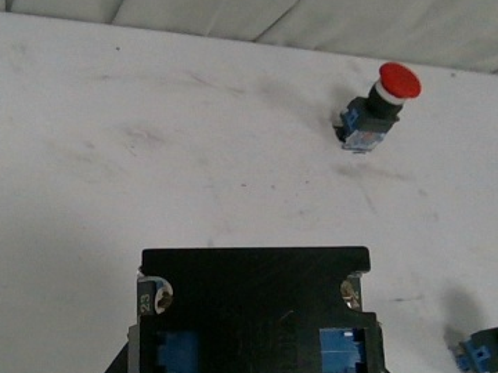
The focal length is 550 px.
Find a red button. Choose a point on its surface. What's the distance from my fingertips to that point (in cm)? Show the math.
Where the fingertips would meet: pixel (239, 340), depth ≈ 10.2 cm
Red button: pixel (400, 82), depth ≈ 43.7 cm
Ahead = object depth − fingertip depth = 43.7 − 10.2 = 33.5 cm
Right of the fingertips ≈ 15.8 cm
Down from the fingertips ≈ -13.4 cm
Distance = √(ahead² + right² + down²) = √(33.5² + 15.8² + (-13.4)²) = 39.4 cm
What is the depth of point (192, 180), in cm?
40.7
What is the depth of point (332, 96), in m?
0.520
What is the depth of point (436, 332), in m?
0.403
